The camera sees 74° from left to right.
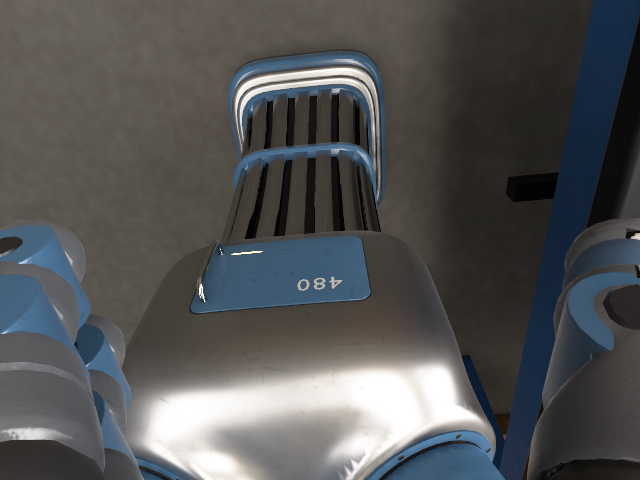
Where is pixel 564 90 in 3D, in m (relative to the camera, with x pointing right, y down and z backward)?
(0.803, -0.491, -1.395)

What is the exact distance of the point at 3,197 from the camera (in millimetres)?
1579

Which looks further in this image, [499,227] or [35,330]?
[499,227]

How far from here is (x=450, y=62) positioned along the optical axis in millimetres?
1348

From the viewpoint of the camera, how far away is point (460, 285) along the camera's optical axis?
1.801 metres

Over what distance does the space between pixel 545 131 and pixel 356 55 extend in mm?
732

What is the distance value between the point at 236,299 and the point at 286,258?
3.23 inches

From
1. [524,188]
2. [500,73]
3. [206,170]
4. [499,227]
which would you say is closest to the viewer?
[524,188]

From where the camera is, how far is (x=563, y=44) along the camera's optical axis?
4.343ft

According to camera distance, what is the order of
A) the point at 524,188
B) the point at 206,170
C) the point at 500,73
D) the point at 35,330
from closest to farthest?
the point at 35,330 → the point at 524,188 → the point at 500,73 → the point at 206,170

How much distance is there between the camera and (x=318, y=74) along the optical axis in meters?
1.192

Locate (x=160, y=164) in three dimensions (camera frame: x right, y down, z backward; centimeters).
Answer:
(-57.0, -27.0, -151.7)

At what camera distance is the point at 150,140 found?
4.829 ft

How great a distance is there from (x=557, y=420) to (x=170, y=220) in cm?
168.8

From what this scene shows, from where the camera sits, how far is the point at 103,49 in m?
1.323

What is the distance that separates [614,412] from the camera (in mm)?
57

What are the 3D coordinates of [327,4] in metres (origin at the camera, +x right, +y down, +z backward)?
(0.022, -0.701, -1.264)

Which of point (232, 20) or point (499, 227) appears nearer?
point (232, 20)

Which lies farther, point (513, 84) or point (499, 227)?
point (499, 227)

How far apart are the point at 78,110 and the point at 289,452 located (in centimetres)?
144.8

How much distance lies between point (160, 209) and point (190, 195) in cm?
13.5

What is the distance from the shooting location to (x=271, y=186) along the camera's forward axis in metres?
0.766

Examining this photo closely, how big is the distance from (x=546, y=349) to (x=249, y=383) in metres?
0.915
